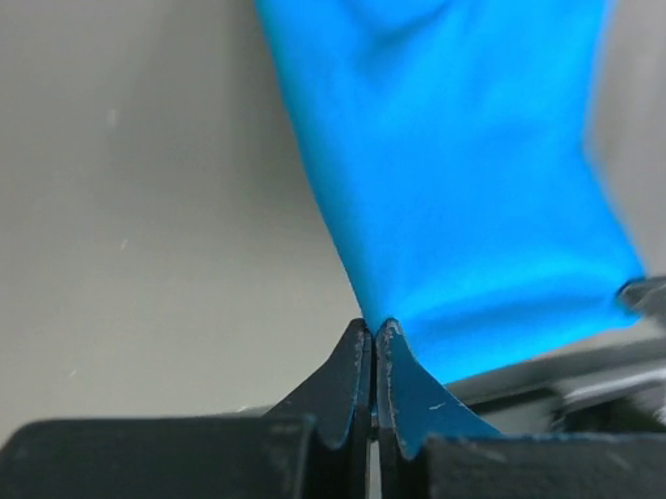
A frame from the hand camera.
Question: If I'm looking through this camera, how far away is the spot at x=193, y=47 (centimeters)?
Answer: 21 centimeters.

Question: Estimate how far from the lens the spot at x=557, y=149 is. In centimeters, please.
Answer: 30 centimeters.

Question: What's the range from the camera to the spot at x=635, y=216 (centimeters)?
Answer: 41 centimeters.

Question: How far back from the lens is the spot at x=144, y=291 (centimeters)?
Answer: 23 centimeters.

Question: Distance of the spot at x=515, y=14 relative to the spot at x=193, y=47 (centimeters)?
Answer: 17 centimeters.

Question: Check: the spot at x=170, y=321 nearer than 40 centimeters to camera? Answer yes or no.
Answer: Yes.

